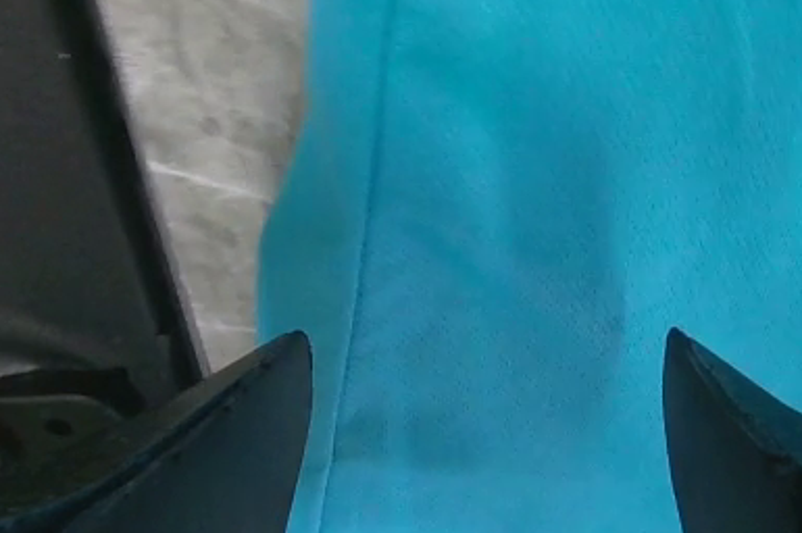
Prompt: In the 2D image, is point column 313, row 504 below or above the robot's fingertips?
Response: Below.

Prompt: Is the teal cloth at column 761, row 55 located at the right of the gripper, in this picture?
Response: Yes.

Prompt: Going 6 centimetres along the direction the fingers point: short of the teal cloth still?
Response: No.

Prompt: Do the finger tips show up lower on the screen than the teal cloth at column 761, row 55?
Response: Yes.

